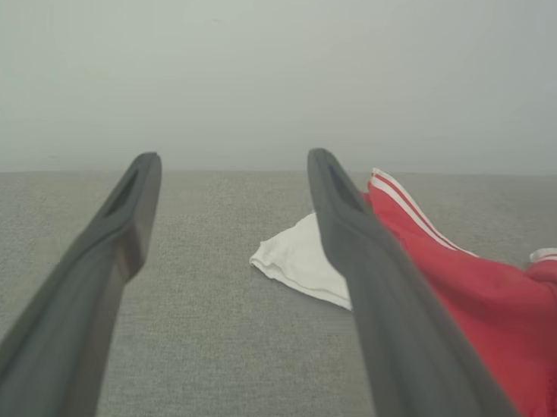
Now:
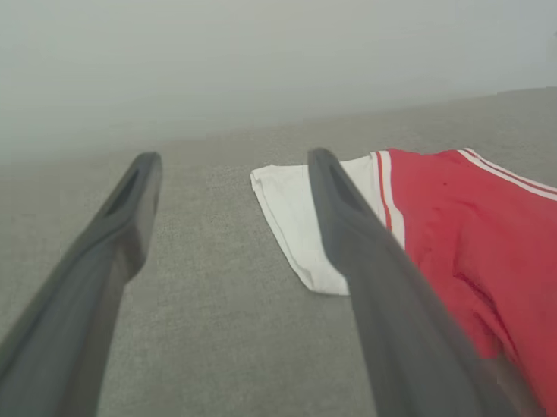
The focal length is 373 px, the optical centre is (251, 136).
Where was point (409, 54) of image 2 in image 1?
[494, 127]
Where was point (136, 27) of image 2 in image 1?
[248, 74]
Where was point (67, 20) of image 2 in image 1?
[197, 62]
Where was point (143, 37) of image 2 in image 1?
[253, 83]
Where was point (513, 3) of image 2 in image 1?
out of view
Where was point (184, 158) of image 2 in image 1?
[277, 180]
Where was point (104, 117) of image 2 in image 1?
[208, 146]
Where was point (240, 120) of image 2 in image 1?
hidden
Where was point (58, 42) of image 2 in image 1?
[186, 78]
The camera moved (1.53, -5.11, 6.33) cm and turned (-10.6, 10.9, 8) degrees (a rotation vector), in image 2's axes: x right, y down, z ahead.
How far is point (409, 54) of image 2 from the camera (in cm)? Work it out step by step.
Same point in image 1: (494, 127)
Lens distortion: small
With the camera's turn undone = (494, 127) rotated by (10.6, -10.9, -8) degrees = (400, 34)
Disparity in y = 34 - 54 = -20 px
Pixels from centre = 34 - 136 = -102 px
Depth = (focal length · move down - pixels from centre · move ahead) / disparity = (373 · (-5.11) - (-102) · 6.33) / (-20) = (-1906.03 - (-645.66)) / (-20) = -1260.37 / (-20) = 63.0 cm
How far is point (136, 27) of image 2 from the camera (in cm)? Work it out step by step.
Same point in image 1: (248, 74)
Lens distortion: small
With the camera's turn undone = (248, 74) rotated by (10.6, -10.9, -8) degrees = (160, 4)
Disparity in x = 160 - 136 = 24 px
Pixels from centre = 160 - 251 = -91 px
Depth = (focal length · move right - pixels from centre · move ahead) / disparity = (373 · 1.53 - (-91) · 6.33) / 24 = (570.69 - (-576.03)) / 24 = 1146.72 / 24 = 47.8 cm
